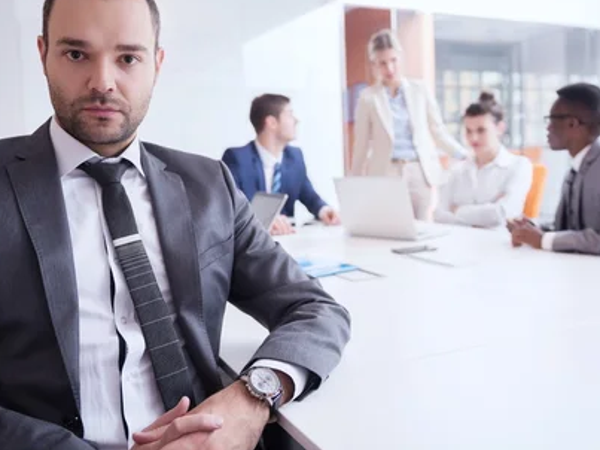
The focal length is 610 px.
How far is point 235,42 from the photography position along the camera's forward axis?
5.65 meters

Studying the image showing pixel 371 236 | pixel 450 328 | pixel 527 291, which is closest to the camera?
pixel 450 328

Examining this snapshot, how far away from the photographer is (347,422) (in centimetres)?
93

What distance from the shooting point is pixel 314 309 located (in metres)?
1.25

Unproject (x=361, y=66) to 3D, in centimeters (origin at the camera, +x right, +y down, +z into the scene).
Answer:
(65, -168, 634)

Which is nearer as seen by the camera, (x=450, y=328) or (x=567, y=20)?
(x=450, y=328)

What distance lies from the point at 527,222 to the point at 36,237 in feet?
6.03

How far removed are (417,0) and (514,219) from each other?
4.35 meters

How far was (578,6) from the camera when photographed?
6.49 metres

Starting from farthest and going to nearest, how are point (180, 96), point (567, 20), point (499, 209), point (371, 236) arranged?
1. point (567, 20)
2. point (180, 96)
3. point (499, 209)
4. point (371, 236)

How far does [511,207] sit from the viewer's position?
11.5ft

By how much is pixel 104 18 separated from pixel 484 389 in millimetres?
979

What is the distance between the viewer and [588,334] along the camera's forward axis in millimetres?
1253

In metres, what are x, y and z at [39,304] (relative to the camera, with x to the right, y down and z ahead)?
(-0.45, 0.14, 1.07)

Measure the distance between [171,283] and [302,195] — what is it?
2490 millimetres

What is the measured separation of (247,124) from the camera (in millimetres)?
5709

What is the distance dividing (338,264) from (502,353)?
960 mm

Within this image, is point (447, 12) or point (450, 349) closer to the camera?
point (450, 349)

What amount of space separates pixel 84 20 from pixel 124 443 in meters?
0.79

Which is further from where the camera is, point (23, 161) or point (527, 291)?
point (527, 291)

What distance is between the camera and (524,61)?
6661 mm

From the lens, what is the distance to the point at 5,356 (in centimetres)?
106

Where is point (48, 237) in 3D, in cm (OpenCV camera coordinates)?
(-45, 2, 109)
